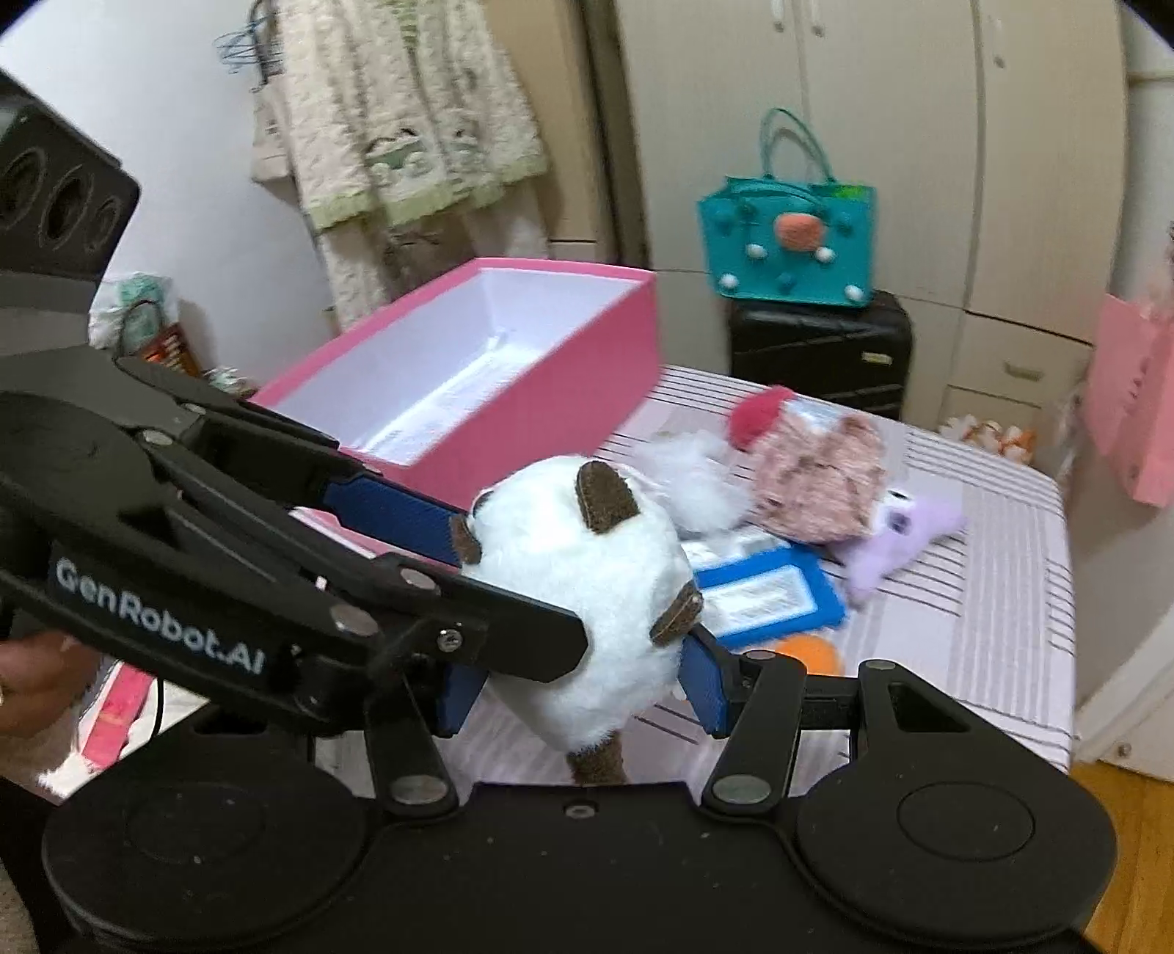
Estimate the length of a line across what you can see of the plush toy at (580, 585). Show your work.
Actual size ≈ 7.5 cm
Edge pixels: (548, 458), (619, 734)
Apparent size = √((619 - 548)² + (734 - 458)²) = 285 px
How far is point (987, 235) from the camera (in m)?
0.737
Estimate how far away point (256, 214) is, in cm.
117.4
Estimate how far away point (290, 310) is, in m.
1.390
